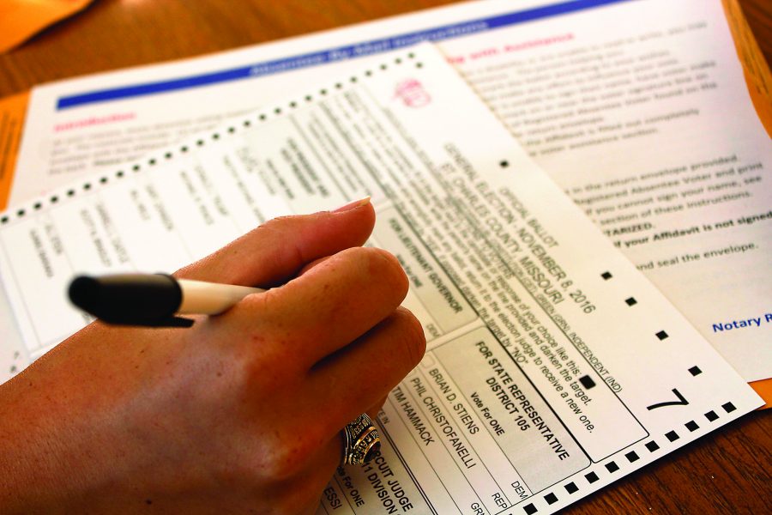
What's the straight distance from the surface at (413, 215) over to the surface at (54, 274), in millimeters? They're about 175 millimeters apart.
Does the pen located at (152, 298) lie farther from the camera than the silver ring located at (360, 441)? nope
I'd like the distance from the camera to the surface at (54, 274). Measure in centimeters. Depth: 43.6 centimeters.
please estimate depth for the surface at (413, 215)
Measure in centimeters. Estimated at 43.5 centimeters.
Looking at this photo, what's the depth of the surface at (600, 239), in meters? I'd say 0.411 meters.
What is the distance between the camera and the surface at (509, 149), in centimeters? Roughly 45.4 centimeters.
